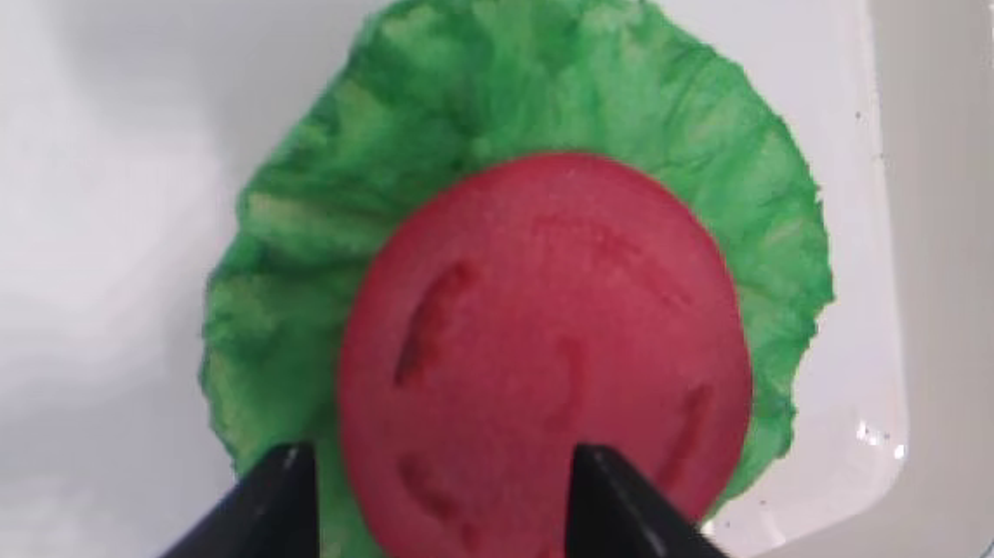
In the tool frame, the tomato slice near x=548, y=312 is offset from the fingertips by 0.018 metres right, 0.012 metres up and 0.031 metres forward.
